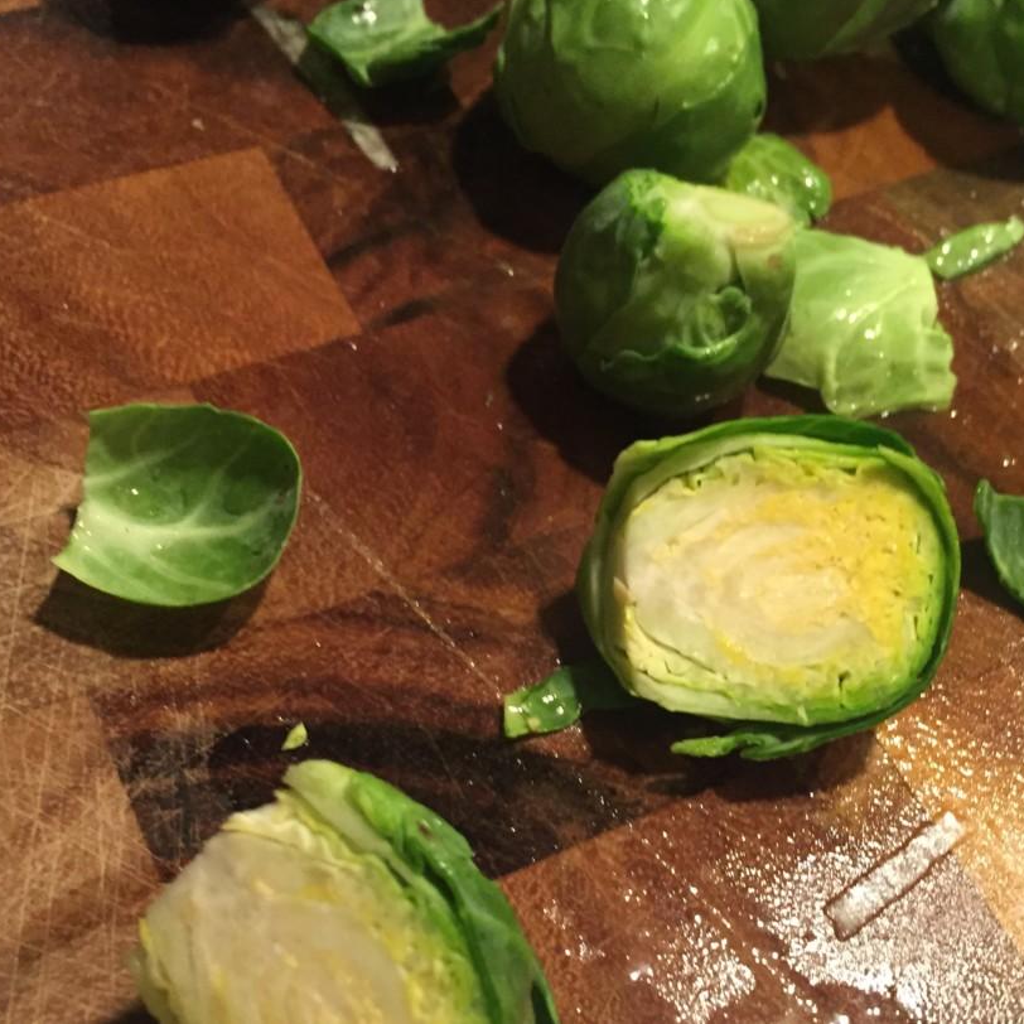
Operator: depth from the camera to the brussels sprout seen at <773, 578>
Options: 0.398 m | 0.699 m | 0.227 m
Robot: 0.227 m
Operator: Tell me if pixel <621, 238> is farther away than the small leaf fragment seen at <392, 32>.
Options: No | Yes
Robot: No
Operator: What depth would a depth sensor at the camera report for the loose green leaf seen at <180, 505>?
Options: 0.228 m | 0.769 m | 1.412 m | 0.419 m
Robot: 0.228 m
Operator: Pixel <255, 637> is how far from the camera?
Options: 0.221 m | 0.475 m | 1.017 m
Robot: 0.221 m
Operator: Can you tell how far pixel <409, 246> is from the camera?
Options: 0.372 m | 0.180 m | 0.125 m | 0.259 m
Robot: 0.259 m
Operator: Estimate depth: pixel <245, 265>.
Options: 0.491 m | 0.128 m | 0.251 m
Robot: 0.251 m
